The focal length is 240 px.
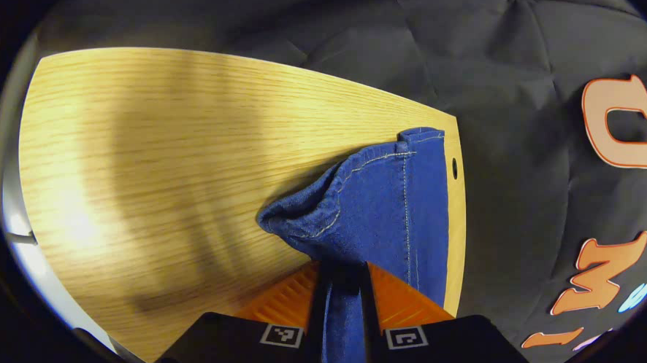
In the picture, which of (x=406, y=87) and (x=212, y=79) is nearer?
(x=212, y=79)

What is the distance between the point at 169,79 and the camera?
84 millimetres

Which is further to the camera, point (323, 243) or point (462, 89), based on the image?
point (462, 89)

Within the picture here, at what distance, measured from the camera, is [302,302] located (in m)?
0.096

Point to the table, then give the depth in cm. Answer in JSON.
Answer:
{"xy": [170, 139], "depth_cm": 8.9}

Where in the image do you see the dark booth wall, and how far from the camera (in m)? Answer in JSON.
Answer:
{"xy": [345, 8], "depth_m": 0.480}

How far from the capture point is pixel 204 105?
0.100 metres

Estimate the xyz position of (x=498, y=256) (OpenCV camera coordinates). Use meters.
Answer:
(0.565, 0.299, 0.577)

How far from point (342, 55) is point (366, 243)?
0.697 metres

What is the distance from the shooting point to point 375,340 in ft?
0.219

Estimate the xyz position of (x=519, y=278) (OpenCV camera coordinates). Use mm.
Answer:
(622, 383, 498)

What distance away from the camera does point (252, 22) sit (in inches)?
20.07

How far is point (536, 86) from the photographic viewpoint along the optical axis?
394 millimetres

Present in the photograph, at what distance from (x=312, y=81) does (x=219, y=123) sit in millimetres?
84

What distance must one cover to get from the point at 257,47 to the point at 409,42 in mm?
523

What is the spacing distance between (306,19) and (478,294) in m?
1.209

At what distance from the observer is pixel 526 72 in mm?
395

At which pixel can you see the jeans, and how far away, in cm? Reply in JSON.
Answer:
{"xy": [382, 212], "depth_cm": 20.9}

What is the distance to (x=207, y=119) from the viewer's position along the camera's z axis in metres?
0.102

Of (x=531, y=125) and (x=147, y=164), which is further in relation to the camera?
(x=531, y=125)
